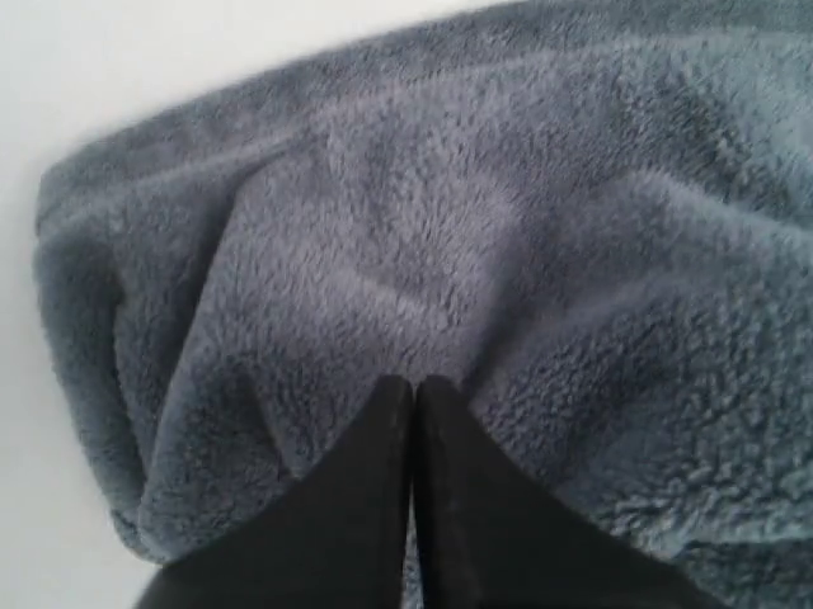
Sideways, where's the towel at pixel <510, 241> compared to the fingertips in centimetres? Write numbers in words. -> Right: three centimetres
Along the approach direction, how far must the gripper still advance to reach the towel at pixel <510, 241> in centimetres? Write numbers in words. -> Eight centimetres
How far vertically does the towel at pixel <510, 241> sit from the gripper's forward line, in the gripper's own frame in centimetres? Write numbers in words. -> Up: two centimetres
